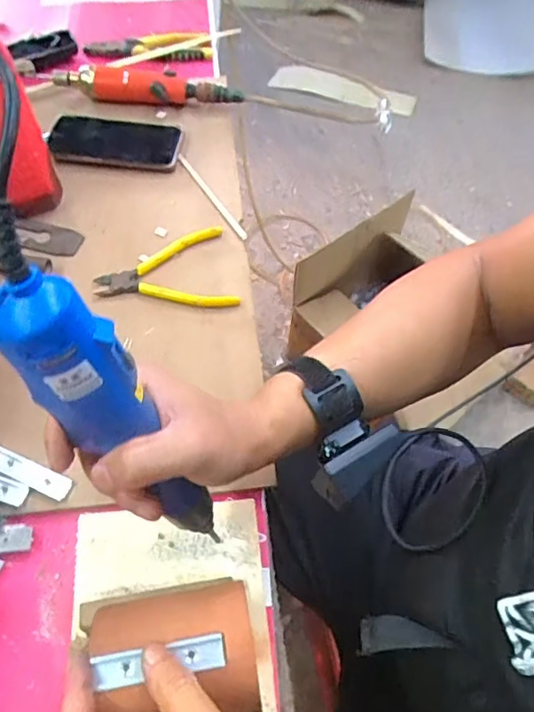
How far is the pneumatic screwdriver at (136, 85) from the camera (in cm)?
70.8
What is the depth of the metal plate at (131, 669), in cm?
31.9
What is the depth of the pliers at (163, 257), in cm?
56.0
